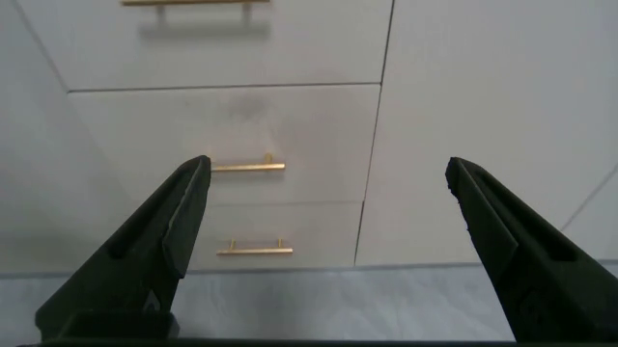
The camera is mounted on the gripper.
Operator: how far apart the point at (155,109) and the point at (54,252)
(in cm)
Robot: 46.5 cm.
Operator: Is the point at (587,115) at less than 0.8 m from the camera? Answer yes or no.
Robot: Yes.
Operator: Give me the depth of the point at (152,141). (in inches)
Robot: 16.3 in.
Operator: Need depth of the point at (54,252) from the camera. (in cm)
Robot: 62.0 cm.
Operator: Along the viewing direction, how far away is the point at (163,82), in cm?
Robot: 35.4 cm.
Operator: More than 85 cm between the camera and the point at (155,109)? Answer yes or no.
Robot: No.
